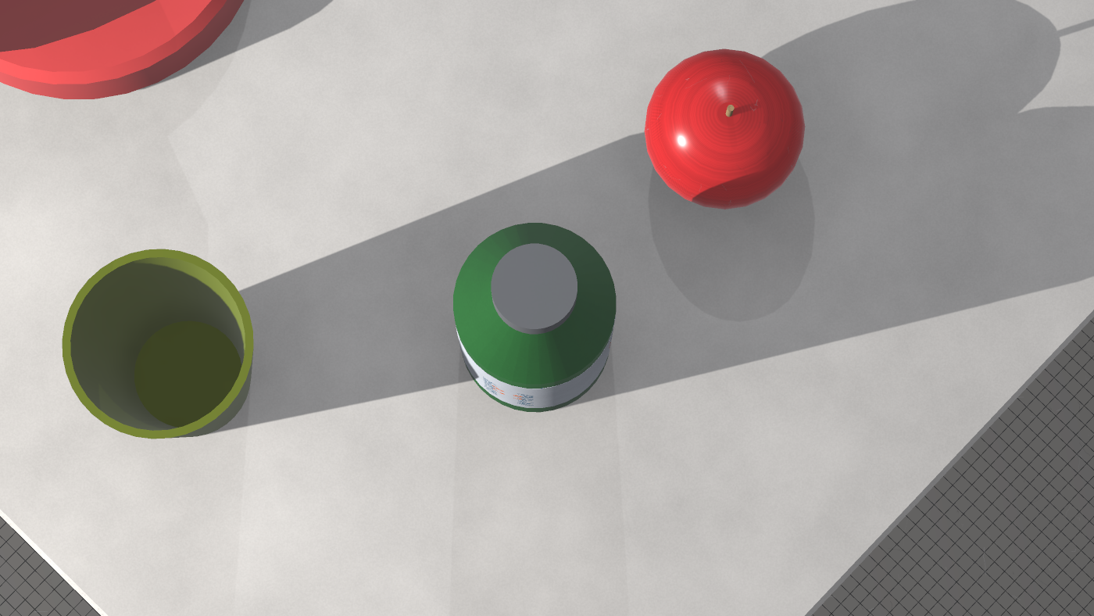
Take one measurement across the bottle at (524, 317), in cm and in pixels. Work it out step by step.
Real size ~ 5.7 cm
Edge pixels: (455, 317), (614, 317)
Size in pixels = 614 - 455 = 159 px
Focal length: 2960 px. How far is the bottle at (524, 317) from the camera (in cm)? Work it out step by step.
Distance = focal length * real size / size in pixels = 2960 * 5.7 / 159 = 106.1 cm
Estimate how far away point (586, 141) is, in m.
1.165
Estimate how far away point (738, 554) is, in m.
1.142
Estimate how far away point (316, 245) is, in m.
1.159
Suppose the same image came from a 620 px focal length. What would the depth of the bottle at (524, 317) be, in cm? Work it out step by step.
Distance = focal length * real size / size in pixels = 620 * 5.7 / 159 = 22.2 cm
